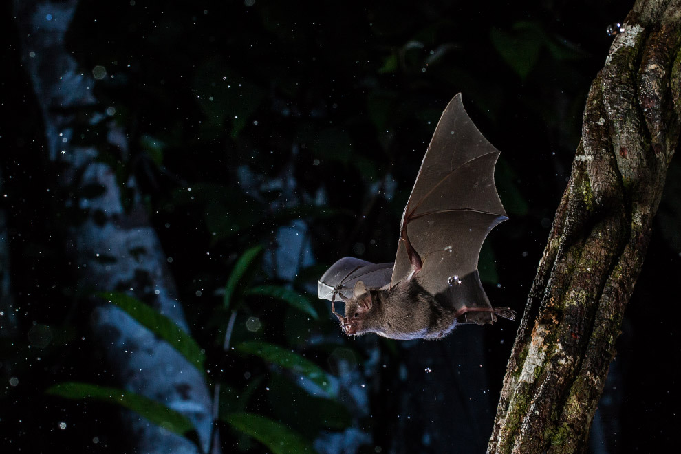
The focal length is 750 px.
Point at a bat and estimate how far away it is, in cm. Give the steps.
Pixel: (430, 246)
Edge pixels: (384, 335), (483, 137)
Apparent size = √((483 − 384)² + (335 − 137)²) = 221 px
Real size ≈ 14.4 cm
Depth = focal length × real size / apparent size = 750 × 14.4 / 221 = 48.9 cm
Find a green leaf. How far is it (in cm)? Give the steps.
Pixel: (126, 402)
Edge pixels: (49, 387), (192, 424)
Apparent size = √((192 − 49)² + (424 − 387)²) = 148 px
Real size ≈ 15.0 cm
Depth = focal length × real size / apparent size = 750 × 15.0 / 148 = 76.0 cm
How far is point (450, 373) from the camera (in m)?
0.918
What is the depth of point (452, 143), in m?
0.492
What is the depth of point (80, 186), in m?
0.946
